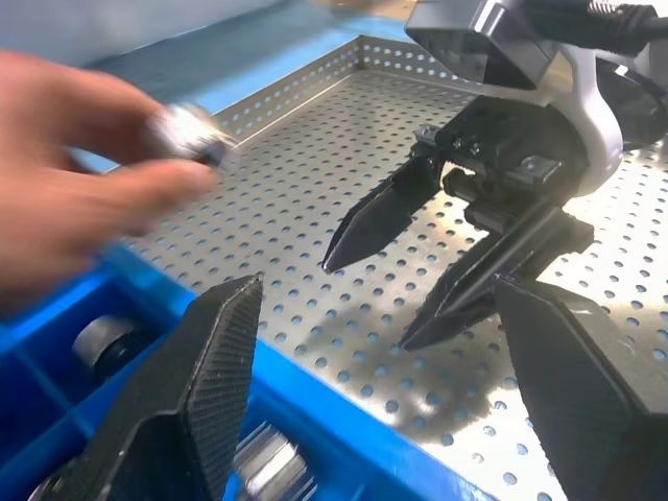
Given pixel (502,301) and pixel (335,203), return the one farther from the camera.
pixel (335,203)
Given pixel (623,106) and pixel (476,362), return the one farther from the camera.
pixel (476,362)
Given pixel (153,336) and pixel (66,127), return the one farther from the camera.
pixel (153,336)
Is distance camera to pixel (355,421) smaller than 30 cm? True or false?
true
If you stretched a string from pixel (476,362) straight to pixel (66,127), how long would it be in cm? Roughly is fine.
21
